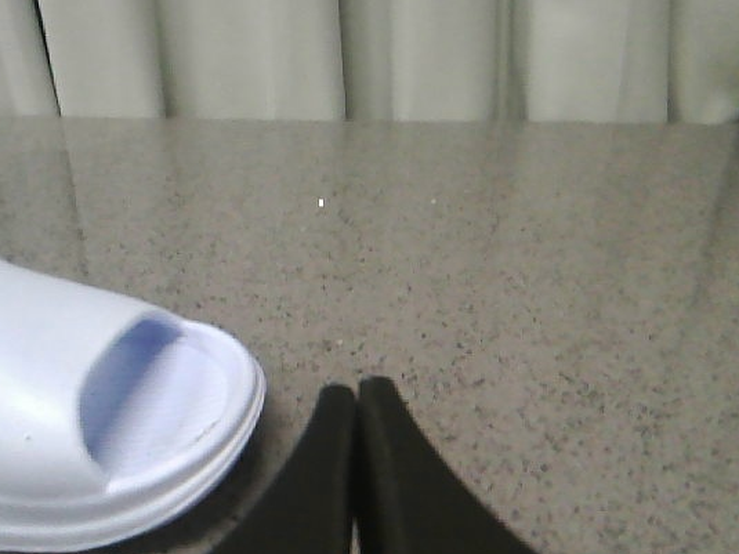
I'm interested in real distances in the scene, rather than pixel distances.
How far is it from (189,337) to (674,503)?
0.174 meters

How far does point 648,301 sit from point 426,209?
0.495ft

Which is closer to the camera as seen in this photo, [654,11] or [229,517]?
[229,517]

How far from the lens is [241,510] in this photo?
0.214 metres

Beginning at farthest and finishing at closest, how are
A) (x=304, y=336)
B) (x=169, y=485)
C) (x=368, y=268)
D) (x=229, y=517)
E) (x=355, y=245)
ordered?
(x=355, y=245), (x=368, y=268), (x=304, y=336), (x=229, y=517), (x=169, y=485)

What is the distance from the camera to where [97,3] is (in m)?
0.570

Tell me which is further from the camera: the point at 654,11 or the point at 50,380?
the point at 654,11

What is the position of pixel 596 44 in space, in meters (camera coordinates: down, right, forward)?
(-0.200, 0.195, 0.583)

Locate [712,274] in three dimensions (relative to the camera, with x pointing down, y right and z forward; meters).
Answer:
(-0.002, 0.175, 0.351)

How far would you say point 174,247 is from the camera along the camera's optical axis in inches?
14.80

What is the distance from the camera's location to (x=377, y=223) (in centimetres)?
41.0

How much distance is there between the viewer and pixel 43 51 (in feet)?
1.961

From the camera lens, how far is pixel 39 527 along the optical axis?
19.2 centimetres

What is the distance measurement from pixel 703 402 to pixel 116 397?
0.212m

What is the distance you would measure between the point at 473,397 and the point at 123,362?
0.128m

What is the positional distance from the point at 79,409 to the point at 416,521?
5.97 inches

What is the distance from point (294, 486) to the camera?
8.2 cm

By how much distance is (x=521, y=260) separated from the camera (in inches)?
14.37

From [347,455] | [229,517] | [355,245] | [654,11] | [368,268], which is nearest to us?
[347,455]

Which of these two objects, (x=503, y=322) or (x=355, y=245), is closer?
(x=503, y=322)

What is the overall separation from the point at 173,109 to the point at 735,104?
1.663 feet

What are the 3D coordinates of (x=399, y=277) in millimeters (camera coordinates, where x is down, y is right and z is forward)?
(0, 16, 346)

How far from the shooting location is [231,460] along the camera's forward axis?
0.657 ft
